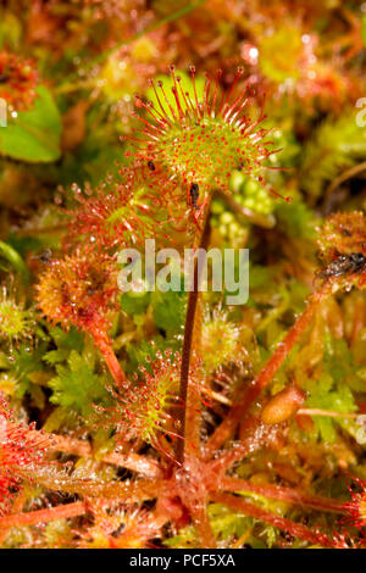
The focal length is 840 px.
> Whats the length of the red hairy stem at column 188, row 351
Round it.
3 cm.
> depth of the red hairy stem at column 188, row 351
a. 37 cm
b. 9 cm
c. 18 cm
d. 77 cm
b
